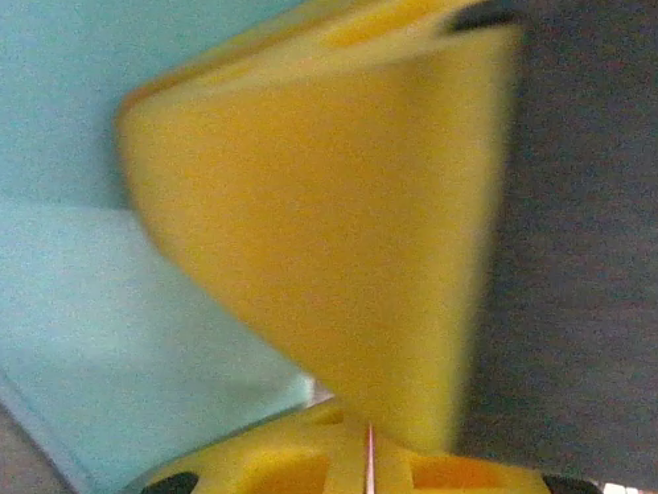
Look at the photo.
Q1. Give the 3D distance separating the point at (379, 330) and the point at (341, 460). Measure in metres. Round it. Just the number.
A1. 0.04

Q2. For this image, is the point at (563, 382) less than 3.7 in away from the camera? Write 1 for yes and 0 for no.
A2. 1

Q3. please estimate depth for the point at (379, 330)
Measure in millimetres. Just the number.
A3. 39

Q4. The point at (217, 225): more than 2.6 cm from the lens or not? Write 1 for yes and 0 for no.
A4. 1

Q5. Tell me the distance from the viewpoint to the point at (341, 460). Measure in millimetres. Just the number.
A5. 68

